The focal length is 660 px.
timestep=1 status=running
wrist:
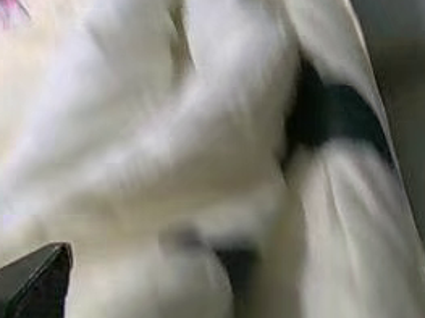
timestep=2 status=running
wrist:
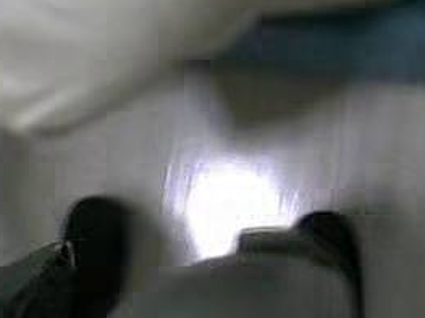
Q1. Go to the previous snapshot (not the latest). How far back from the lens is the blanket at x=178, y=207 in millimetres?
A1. It's roughly 256 millimeters from the lens.

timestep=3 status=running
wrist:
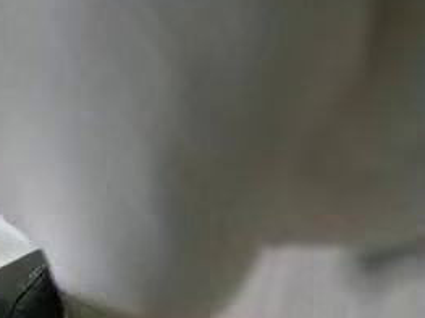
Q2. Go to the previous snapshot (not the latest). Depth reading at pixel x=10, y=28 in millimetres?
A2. Roughly 261 millimeters.

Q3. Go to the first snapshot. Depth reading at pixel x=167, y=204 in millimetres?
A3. The depth is 252 millimeters.

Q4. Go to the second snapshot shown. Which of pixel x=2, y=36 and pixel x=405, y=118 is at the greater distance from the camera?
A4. My answer is pixel x=405, y=118.

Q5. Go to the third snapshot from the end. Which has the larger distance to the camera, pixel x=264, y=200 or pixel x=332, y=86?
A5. I'd go with pixel x=332, y=86.

